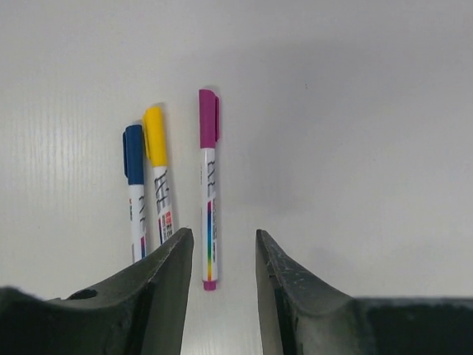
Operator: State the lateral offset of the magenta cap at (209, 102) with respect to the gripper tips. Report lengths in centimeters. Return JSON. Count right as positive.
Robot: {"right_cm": -2.2}
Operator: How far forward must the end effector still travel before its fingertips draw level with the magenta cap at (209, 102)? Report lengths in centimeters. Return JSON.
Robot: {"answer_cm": 11.6}
